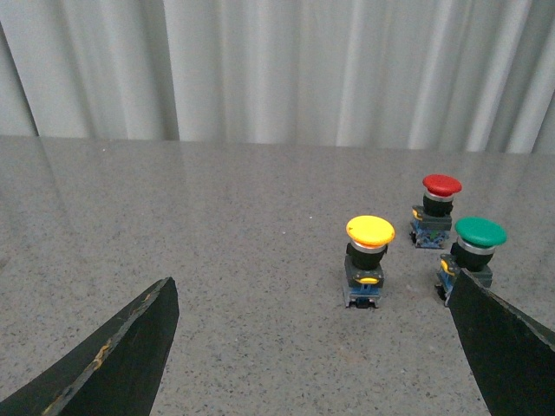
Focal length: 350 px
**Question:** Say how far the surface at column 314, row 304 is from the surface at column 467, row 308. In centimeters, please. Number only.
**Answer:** 22.1

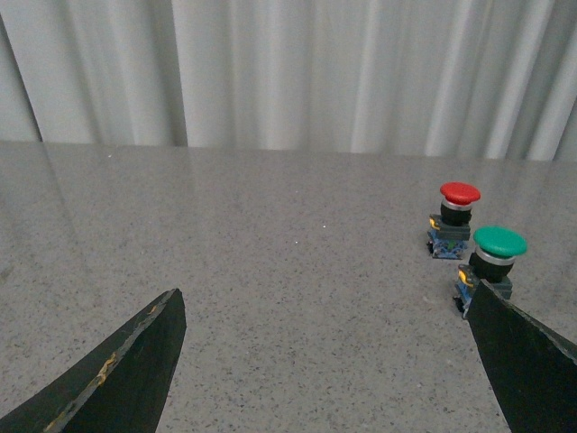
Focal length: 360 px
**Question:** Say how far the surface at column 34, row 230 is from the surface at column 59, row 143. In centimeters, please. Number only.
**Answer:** 39.0

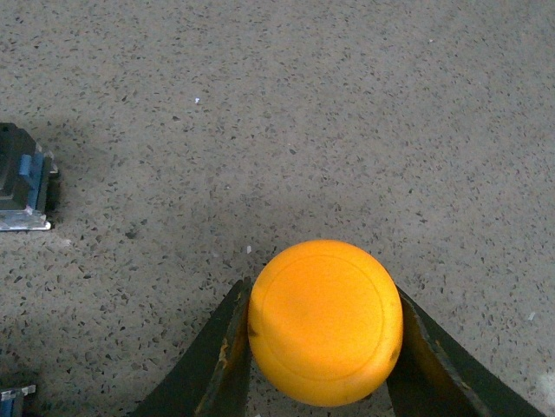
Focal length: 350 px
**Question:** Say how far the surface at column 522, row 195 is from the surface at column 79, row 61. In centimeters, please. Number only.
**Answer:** 26.2

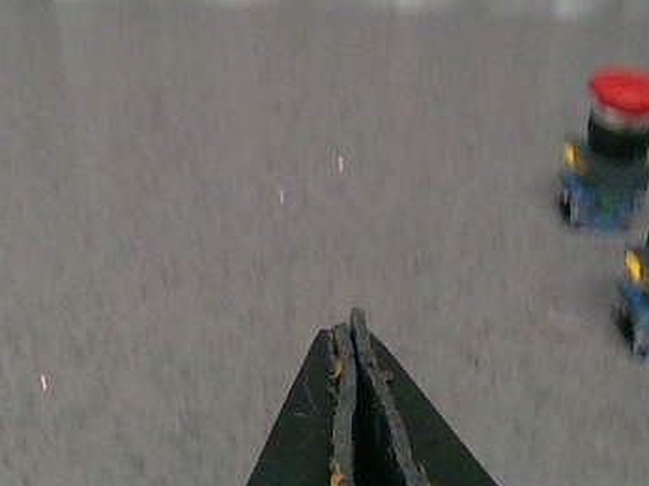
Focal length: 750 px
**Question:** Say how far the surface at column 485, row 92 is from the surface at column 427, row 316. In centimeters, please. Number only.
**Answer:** 26.8

